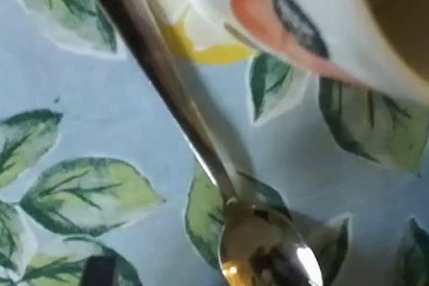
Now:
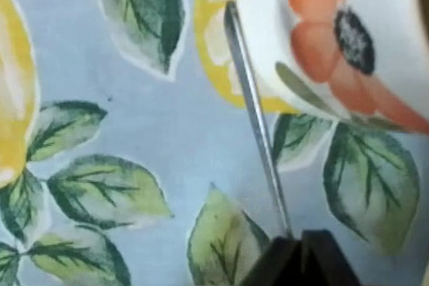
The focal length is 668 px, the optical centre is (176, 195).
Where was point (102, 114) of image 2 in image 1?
[57, 117]
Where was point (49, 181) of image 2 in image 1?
[22, 202]
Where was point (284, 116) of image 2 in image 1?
[258, 58]
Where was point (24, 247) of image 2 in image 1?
[17, 275]
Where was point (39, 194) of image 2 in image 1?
[16, 218]
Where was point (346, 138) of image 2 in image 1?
hidden
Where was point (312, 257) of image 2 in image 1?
on the gripper
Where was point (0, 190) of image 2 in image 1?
out of view
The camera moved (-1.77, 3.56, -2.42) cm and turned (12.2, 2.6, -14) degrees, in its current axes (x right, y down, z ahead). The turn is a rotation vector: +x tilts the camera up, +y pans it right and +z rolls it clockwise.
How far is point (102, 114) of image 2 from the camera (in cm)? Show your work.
In image 1: (57, 117)
Lens distortion: small
Corrected for the turn = (57, 117) rotated by (-12.2, -2.6, 14) degrees = (32, 228)
Shift in y = 228 - 114 = 114 px
Pixels from centre = 228 - 195 = 33 px
Depth = (focal length · move down - pixels from centre · move ahead) / shift = (668 · 3.56 - 33 · (-2.42)) / 114 = (2378.08 - (-79.86)) / 114 = 2457.94 / 114 = 21.6 cm
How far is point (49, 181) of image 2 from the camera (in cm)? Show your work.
In image 1: (22, 202)
Lens distortion: small
Corrected for the turn = (22, 202) rotated by (-12.2, -2.6, 14) degrees = (-28, 303)
Shift in y = 303 - 181 = 122 px
Pixels from centre = 303 - 195 = 108 px
Depth = (focal length · move down - pixels from centre · move ahead) / shift = (668 · 3.56 - 108 · (-2.42)) / 122 = (2378.08 - (-261.36)) / 122 = 2639.44 / 122 = 21.6 cm
